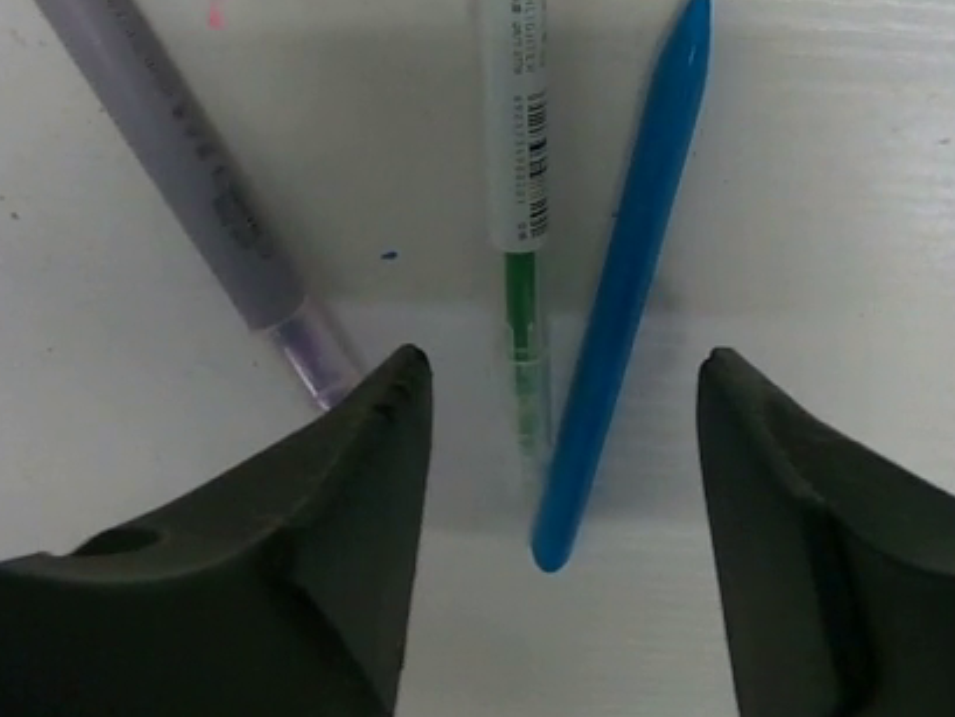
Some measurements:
Left or right of the claw is the blue pen at [675, 89]?
A) left
B) right
B) right
What's the remaining forward stroke to the blue pen at [675, 89]?
A) 44 mm
B) 28 mm
B) 28 mm
